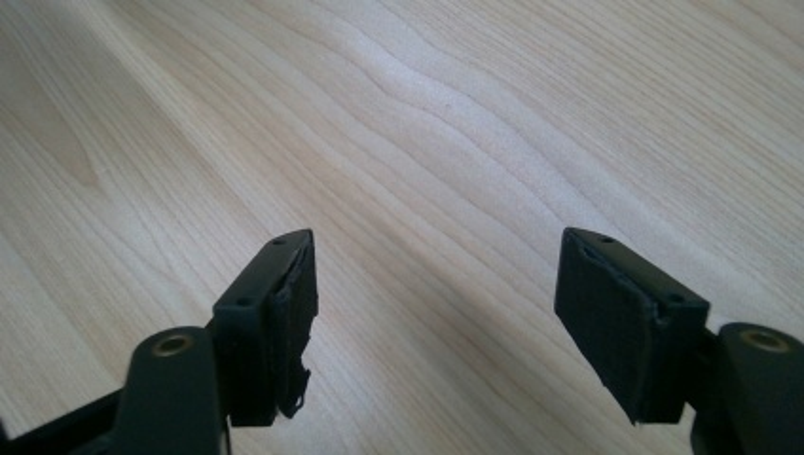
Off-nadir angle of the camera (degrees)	13
